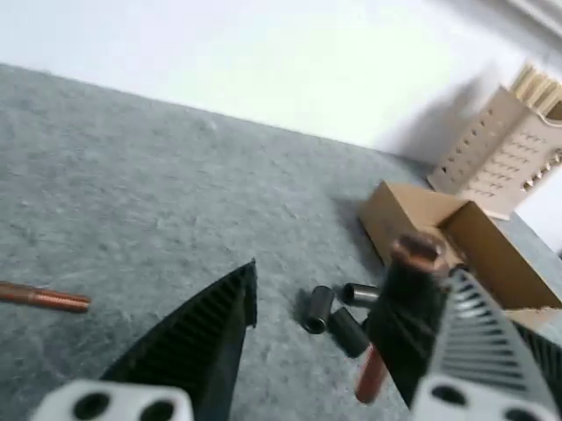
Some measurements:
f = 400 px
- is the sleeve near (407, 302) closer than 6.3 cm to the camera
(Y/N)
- N
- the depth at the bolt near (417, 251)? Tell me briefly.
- 13.0 cm from the camera.
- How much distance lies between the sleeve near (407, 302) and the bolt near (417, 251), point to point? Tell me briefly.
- ~1.7 cm
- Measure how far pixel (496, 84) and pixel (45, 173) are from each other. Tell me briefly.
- Estimated: 59.4 cm.
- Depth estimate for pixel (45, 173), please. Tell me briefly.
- It's roughly 29.0 cm from the lens.
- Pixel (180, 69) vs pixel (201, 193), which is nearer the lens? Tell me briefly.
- Pretty sure it's pixel (201, 193).
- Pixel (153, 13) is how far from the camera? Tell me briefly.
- I'd say 37.4 cm.
